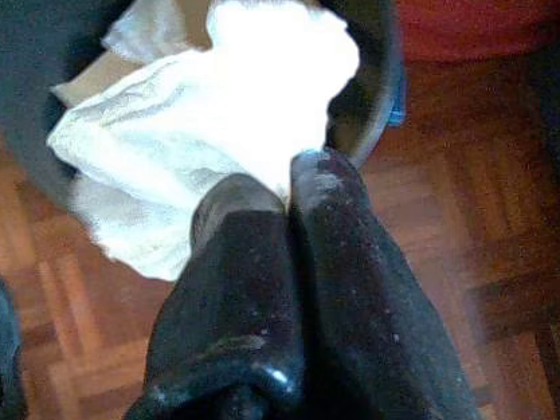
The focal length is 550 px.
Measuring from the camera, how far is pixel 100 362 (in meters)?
0.641

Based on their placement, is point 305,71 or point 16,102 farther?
point 16,102

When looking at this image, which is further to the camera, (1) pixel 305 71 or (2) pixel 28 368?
(2) pixel 28 368

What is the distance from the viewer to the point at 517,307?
0.688 metres

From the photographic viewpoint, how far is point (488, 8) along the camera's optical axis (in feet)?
1.920

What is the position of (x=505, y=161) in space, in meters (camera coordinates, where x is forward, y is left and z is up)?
(0.691, -0.283, 0.060)

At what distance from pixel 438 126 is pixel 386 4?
0.321 meters

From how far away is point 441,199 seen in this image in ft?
2.264

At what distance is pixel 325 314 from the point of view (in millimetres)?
58

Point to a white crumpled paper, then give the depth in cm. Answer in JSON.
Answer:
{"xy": [206, 99], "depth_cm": 9.3}

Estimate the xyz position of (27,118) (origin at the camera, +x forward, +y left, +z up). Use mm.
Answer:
(416, 193, 70)

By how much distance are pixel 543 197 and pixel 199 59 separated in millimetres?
691

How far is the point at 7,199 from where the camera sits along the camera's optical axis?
2.141 feet

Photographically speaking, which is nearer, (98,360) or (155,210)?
(155,210)

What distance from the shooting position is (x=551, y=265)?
69.0cm

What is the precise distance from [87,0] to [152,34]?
62 millimetres

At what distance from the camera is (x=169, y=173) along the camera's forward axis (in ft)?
0.322

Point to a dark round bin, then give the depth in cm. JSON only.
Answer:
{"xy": [10, 19], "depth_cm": 39.5}

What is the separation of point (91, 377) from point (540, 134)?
2.065 feet
